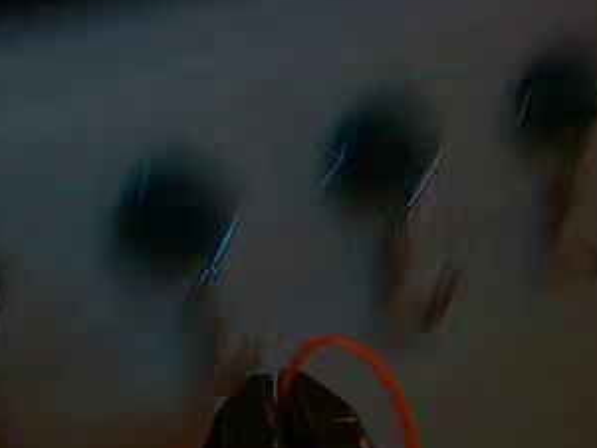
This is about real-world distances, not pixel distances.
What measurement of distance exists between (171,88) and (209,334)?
0.043 meters

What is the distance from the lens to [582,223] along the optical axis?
17.5 cm

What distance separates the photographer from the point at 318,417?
0.294ft

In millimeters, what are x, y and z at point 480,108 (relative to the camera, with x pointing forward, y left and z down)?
(166, -36, -23)

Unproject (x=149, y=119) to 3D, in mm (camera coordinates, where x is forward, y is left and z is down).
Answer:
(138, 26, -18)

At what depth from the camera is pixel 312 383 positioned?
103 millimetres

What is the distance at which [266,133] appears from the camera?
14.7 centimetres

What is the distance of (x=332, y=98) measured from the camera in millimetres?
152

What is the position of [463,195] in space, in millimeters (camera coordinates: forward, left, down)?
(164, -32, -5)

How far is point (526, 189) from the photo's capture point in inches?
6.69

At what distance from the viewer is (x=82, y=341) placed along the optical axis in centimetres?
13.0

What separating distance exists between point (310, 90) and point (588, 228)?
0.069m

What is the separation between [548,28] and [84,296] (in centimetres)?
10.9

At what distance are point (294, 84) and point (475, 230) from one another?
0.047 meters

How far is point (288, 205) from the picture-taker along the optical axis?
14.8 cm

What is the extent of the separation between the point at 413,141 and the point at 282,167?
2.8 cm

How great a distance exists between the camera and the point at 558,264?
6.80 inches

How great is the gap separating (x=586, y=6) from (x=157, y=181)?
9.9 centimetres
